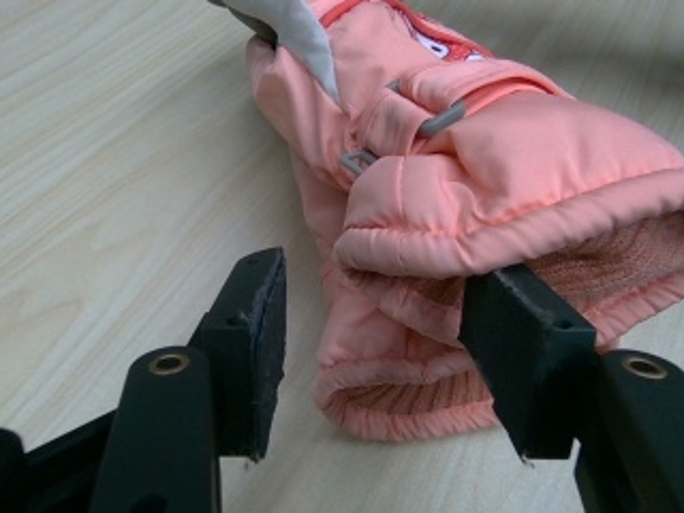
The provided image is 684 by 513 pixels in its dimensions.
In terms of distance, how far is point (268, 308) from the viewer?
8.5 centimetres

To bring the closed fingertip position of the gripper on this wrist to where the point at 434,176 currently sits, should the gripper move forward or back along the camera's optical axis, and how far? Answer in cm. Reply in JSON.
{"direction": "back", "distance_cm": 2.2}

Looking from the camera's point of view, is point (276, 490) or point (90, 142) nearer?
point (276, 490)

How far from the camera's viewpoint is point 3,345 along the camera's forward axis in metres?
0.171

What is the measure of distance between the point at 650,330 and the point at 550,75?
0.165 meters

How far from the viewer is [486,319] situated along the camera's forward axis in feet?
0.288

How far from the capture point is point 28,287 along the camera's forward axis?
0.184m

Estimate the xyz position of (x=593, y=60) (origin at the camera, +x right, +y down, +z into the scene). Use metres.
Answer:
(0.159, -0.124, 0.295)

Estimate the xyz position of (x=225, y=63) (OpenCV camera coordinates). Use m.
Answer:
(-0.067, -0.110, 0.263)

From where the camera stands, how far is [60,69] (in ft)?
0.816

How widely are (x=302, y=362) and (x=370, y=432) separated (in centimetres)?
3.7

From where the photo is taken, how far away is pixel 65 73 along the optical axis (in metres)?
0.247

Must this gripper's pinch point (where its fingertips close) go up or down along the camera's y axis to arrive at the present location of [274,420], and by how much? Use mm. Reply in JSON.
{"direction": "down", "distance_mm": 52}

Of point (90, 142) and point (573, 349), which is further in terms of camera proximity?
point (90, 142)

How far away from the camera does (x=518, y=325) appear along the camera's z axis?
0.252 feet

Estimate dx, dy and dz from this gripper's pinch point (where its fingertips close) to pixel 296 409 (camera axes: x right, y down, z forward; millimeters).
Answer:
(-25, 49, 56)

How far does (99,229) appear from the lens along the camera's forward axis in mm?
200

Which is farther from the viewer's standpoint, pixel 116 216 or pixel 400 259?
pixel 116 216

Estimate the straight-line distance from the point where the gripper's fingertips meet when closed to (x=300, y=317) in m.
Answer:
0.081

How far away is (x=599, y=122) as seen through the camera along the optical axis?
0.302ft

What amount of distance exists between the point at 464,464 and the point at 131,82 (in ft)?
0.806

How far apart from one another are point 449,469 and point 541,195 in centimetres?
11.7

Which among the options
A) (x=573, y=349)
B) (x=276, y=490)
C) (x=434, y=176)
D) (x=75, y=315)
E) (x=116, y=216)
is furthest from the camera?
(x=116, y=216)

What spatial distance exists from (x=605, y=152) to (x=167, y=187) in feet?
0.599

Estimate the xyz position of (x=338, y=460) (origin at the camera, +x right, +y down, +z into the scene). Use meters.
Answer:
(-0.001, 0.072, 0.163)

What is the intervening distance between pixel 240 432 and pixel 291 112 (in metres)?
0.116

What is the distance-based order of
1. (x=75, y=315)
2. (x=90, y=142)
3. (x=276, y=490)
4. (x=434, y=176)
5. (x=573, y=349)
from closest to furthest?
(x=573, y=349)
(x=434, y=176)
(x=276, y=490)
(x=75, y=315)
(x=90, y=142)
